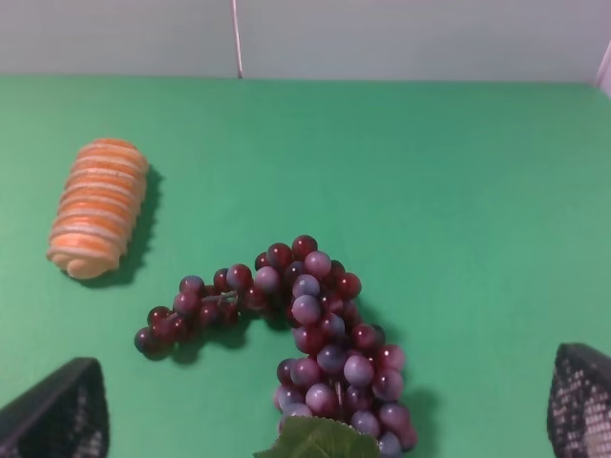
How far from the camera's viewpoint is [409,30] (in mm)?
621

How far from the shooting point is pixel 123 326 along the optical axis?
1.447 feet

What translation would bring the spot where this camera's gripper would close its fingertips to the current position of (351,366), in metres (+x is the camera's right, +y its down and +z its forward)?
(0.025, 0.053, 0.240)

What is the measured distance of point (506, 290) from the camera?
0.464 metres

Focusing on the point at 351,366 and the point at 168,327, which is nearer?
the point at 351,366

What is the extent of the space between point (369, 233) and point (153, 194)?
20.4cm

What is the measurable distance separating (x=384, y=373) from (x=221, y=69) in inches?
16.58

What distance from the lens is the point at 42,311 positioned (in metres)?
0.450

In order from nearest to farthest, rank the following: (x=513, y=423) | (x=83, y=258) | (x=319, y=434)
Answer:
(x=319, y=434) < (x=513, y=423) < (x=83, y=258)

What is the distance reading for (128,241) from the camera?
48.8cm

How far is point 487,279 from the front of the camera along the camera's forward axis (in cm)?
47.2

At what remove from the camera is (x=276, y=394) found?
0.384 metres

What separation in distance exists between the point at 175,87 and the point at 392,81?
0.819ft

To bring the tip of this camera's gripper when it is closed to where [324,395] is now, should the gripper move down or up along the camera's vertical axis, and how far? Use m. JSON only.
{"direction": "down", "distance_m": 0.066}

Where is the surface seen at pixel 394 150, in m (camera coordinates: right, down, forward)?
(0.093, -0.084, 0.587)

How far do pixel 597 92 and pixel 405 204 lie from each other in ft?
0.982

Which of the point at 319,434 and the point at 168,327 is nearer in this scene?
the point at 319,434

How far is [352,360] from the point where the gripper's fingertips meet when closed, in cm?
24.8

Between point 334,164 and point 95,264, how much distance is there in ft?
0.804

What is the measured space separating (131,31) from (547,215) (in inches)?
18.07

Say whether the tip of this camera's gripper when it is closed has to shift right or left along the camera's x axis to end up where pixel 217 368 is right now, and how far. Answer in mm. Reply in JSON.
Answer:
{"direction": "left", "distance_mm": 67}

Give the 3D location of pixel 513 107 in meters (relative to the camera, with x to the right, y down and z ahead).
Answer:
(0.230, -0.138, 0.637)

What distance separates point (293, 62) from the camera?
2.132 ft

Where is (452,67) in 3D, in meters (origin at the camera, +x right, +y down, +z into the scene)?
(0.169, -0.187, 0.654)

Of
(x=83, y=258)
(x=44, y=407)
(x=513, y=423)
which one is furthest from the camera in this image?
(x=83, y=258)

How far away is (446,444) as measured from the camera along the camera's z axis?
0.378m

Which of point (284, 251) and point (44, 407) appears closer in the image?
point (44, 407)
